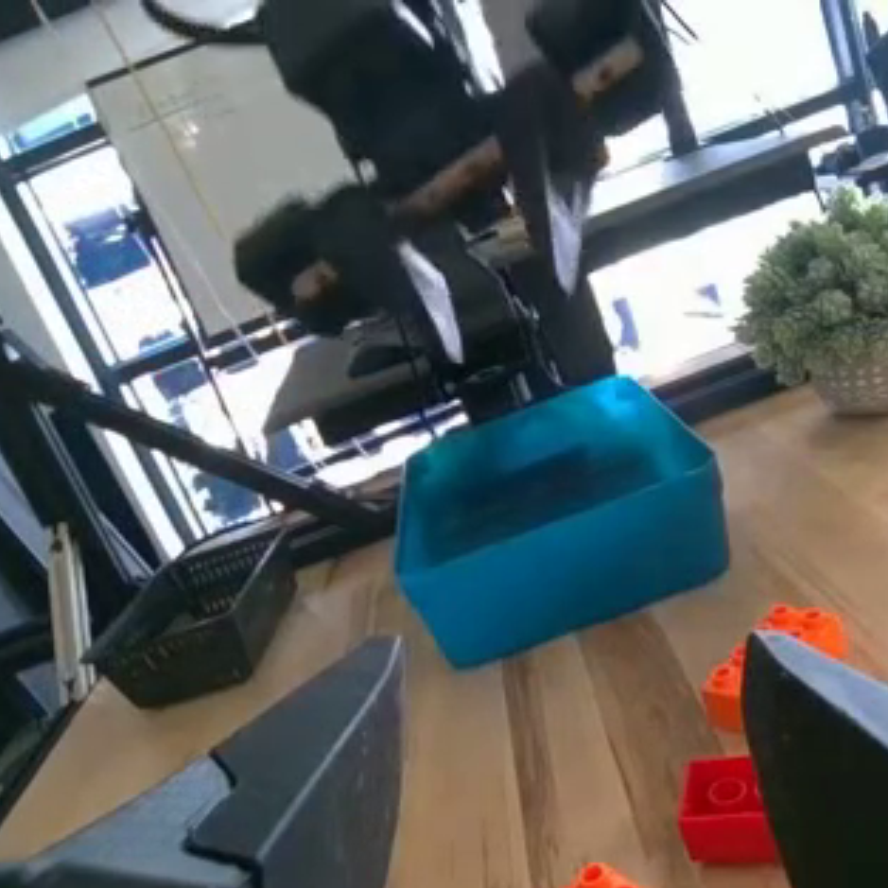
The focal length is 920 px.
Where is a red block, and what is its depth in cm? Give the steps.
Pixel: (727, 838)
Endpoints: (706, 761), (735, 864)
Size in pixels = √((735 − 706)² + (864 − 761)²) = 107 px
Physical size ≈ 3.5 cm
Distance = focal length × physical size ÷ size in pixels = 920 × 3.5 ÷ 107 = 30.1 cm
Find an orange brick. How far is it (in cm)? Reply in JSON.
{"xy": [722, 707], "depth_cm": 38.8}
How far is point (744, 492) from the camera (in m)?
0.602
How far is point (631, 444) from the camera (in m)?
0.708
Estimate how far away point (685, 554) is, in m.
0.499
